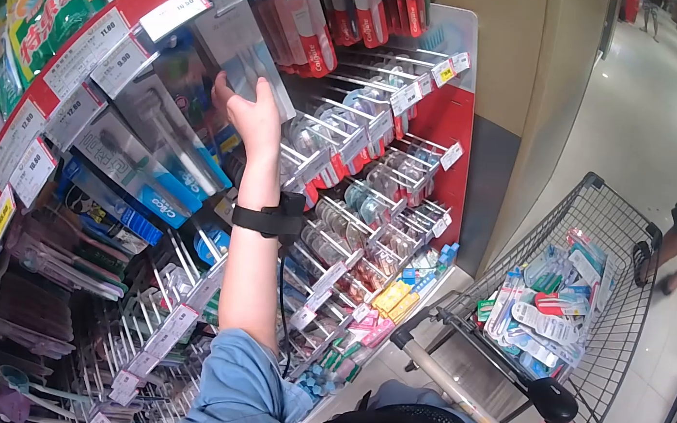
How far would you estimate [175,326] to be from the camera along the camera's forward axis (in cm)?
39.5

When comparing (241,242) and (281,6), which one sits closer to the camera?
(241,242)

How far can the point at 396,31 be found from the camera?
54.0 cm

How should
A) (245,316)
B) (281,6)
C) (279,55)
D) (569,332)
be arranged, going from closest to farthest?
(245,316) → (281,6) → (279,55) → (569,332)

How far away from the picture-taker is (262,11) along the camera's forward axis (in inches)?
15.53

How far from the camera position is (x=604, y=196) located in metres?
0.707

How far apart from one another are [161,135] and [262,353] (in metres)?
0.293

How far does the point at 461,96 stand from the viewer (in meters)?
0.642

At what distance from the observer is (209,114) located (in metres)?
0.369

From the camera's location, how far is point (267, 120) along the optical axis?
0.324m

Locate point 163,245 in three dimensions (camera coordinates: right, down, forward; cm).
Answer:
(-37.0, 6.2, 54.3)

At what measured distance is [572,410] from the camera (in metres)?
0.248

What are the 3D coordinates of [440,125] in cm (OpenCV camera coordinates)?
(28.5, -24.9, 78.9)

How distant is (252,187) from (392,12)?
456 mm

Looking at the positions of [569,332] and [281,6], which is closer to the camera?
[281,6]

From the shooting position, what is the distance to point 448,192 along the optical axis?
1.002m

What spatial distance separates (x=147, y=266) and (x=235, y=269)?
330 mm

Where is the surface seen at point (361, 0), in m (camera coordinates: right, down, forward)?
(0.028, -0.381, 0.435)

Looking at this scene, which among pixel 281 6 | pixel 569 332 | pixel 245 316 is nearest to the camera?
pixel 245 316

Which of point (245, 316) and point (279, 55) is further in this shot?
point (279, 55)

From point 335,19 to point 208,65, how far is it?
0.311 metres

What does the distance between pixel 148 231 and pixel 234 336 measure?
0.222m

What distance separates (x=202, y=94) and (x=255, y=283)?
0.253m
